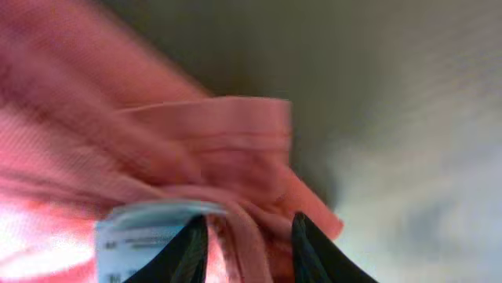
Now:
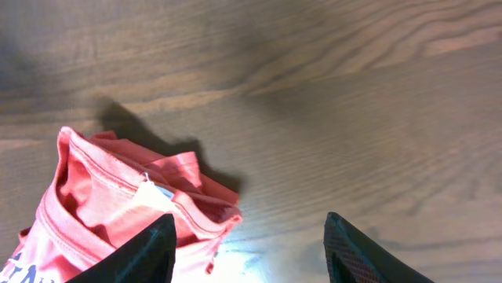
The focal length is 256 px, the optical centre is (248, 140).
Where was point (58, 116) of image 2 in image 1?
out of view
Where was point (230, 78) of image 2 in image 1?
out of view
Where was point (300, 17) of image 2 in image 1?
out of view
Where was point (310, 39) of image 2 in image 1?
out of view
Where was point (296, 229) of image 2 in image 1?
[388, 184]
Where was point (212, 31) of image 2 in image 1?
out of view
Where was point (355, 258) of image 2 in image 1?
on the gripper
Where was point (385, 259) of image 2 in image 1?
on the gripper
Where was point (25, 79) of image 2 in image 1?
out of view
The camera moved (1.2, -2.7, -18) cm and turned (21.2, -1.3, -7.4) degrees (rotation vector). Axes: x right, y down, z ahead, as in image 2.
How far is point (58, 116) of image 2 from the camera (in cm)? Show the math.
Match in image 1: out of view, so can't triangulate
Depth by eye: about 29.3 cm
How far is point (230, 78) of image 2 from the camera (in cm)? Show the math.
Match in image 1: out of view, so can't triangulate
Depth by eye: about 30.4 cm
